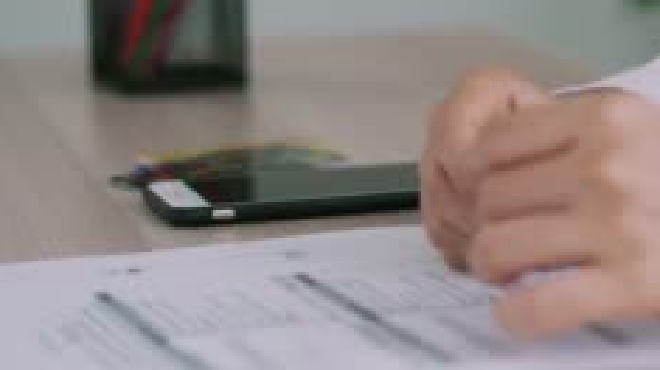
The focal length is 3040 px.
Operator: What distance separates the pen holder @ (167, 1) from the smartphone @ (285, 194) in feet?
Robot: 1.4
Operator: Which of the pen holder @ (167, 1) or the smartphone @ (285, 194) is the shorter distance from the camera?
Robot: smartphone
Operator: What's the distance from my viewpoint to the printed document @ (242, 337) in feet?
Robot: 3.5
